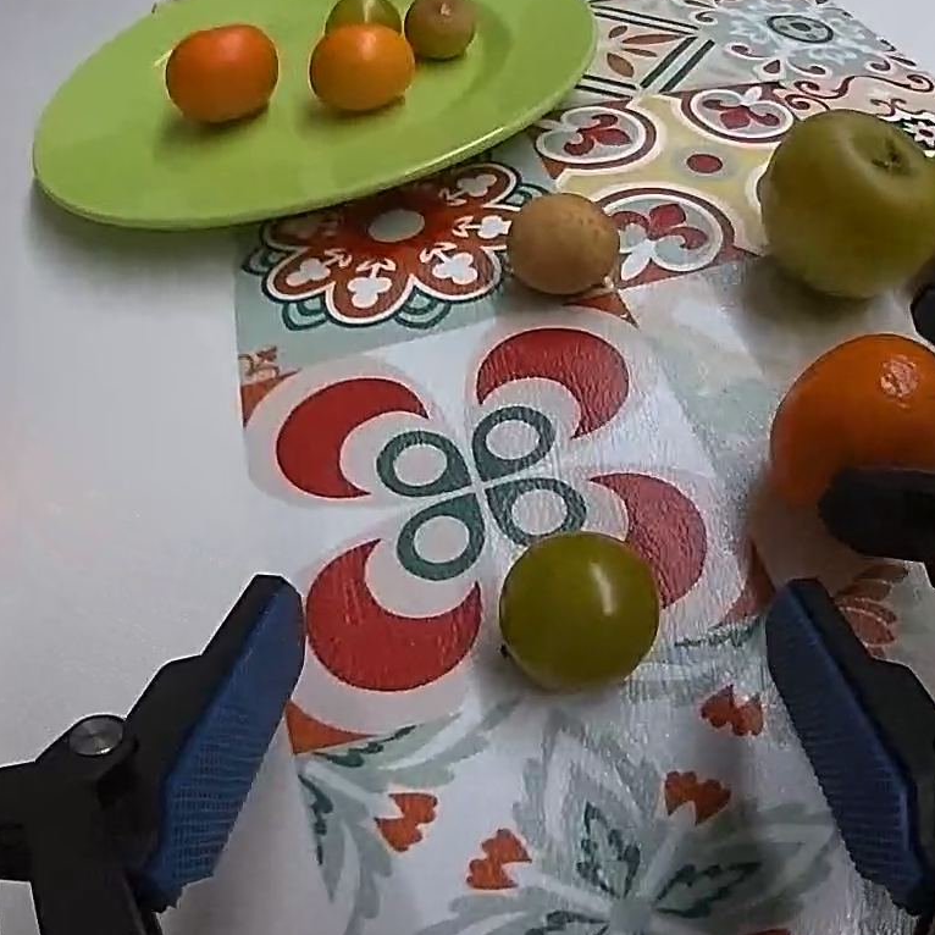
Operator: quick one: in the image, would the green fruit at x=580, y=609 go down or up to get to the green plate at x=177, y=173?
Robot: up
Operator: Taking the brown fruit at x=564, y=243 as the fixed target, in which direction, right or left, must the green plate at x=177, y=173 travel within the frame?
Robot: right
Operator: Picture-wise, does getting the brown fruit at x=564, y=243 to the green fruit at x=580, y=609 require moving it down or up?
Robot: down
